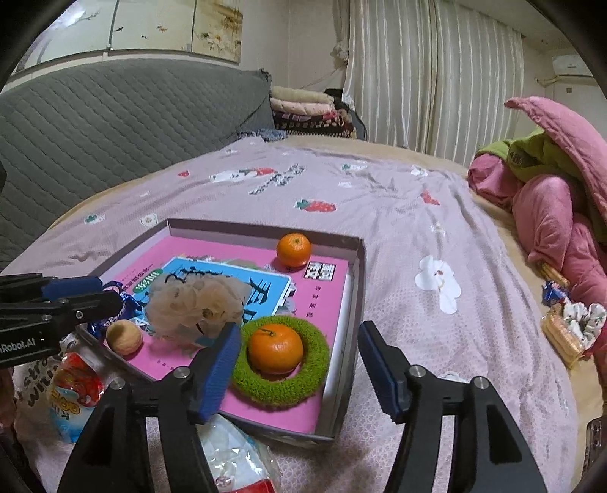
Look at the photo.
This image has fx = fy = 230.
Operator: From where the camera sits, does the spot at (389, 124) lie nearer than the spot at (234, 99)?
[A] Yes [B] No
Robot: [B] No
Operator: What's the z-distance of the spot at (395, 225) from the camera?
[A] 676 mm [B] 369 mm [C] 1238 mm
Robot: [B] 369 mm
Operator: between the spot at (456, 111) and the spot at (237, 456) which is further from camera
[A] the spot at (237, 456) [B] the spot at (456, 111)
Robot: [B] the spot at (456, 111)
Operator: Please tell me the depth of the spot at (367, 102) as seen from the camera.
[A] 2007 mm [B] 409 mm [C] 1181 mm [D] 695 mm
Robot: [A] 2007 mm
